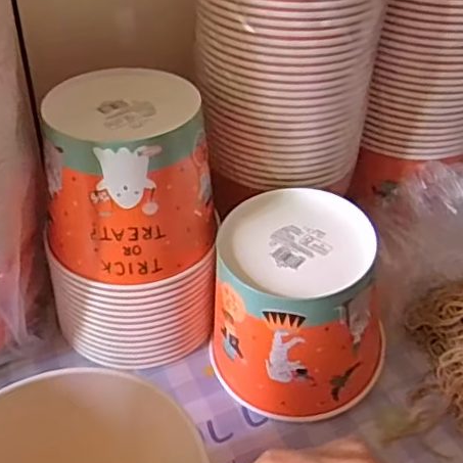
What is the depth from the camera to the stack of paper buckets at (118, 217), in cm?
52.5
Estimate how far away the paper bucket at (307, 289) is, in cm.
51.0
